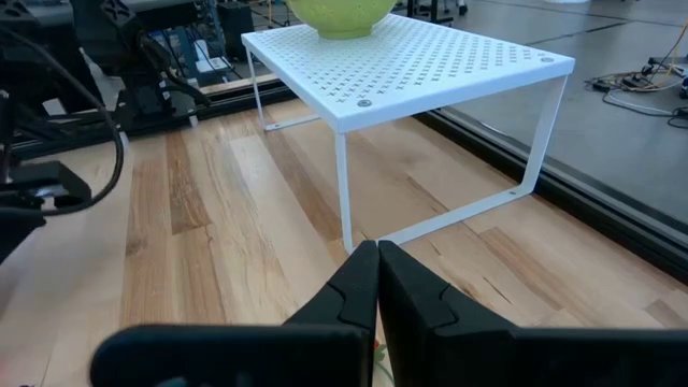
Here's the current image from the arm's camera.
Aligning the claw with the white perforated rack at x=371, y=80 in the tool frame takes 0.01 m to the right and 0.04 m up.
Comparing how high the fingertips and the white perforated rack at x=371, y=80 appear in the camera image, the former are lower.
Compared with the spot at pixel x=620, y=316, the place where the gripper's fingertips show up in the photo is higher.
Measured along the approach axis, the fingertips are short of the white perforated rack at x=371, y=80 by 0.20 m.
